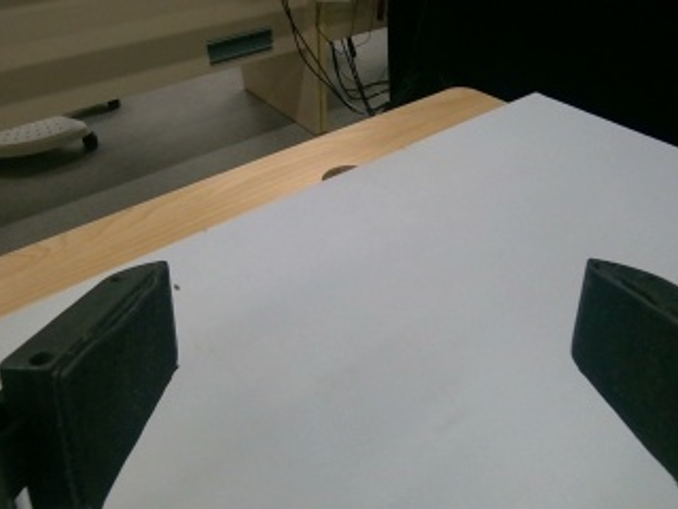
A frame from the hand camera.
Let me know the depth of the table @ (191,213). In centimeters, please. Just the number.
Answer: 39.8
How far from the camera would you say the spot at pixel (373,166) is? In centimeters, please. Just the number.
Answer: 40.7
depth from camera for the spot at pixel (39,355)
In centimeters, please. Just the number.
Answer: 6.0
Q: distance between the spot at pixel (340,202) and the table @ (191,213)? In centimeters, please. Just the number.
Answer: 13.3
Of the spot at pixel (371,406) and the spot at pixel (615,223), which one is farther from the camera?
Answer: spot at pixel (615,223)
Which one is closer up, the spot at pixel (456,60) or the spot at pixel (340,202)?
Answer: spot at pixel (340,202)
